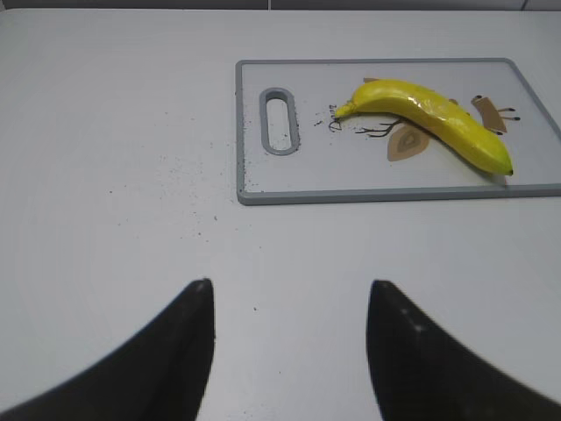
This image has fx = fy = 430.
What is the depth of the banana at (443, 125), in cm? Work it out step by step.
Actual size ≈ 16.4 cm
Edges: (354, 93), (505, 147)
Size in the image = √((505 - 354)² + (147 - 93)²) = 160 px
Distance from the camera = focal length × actual size / size in the image = 430 × 16.4 / 160 = 44.1 cm
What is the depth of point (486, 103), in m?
0.514
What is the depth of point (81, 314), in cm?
34.9
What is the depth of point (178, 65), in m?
0.564
